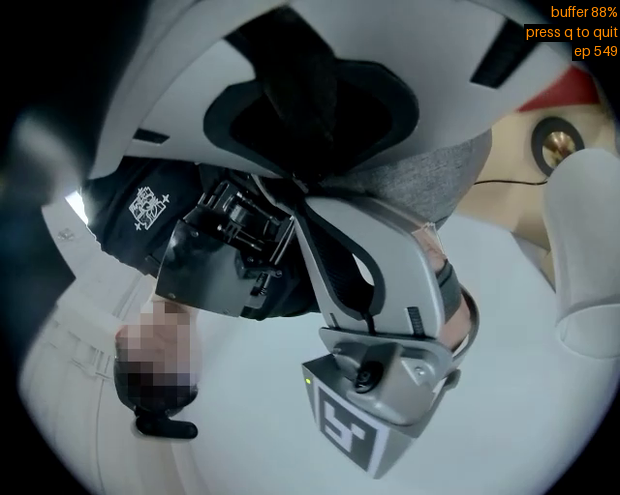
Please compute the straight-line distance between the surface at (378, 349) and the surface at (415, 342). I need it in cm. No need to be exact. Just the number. 3
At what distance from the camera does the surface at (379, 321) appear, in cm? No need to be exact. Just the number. 9
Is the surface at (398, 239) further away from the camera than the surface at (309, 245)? no
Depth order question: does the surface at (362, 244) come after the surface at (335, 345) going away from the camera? no
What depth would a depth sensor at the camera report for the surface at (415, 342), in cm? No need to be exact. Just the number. 6
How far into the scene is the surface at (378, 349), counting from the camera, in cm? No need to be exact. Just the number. 8
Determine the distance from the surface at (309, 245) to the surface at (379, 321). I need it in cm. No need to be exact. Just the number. 8
